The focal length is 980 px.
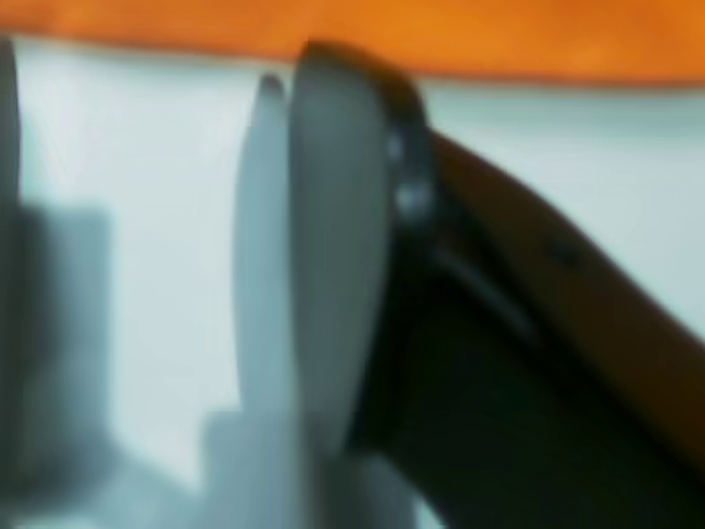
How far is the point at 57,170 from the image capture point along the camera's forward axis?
0.123m

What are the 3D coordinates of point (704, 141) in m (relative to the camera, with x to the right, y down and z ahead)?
(0.054, -0.020, 0.168)

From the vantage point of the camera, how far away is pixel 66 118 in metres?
0.122

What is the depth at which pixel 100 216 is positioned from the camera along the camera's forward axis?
0.128 meters

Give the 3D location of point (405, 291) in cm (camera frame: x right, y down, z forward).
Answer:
(0.4, 0.2, 8.9)

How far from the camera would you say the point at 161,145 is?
0.422 ft

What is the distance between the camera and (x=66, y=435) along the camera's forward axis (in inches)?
5.31

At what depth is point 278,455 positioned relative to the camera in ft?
0.492

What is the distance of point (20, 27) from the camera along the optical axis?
0.115 metres

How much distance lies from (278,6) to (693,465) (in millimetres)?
83

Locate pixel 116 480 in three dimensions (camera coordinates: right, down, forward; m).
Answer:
(-0.034, 0.031, 0.140)

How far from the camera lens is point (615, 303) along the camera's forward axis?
0.267ft

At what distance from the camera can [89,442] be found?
0.137 metres
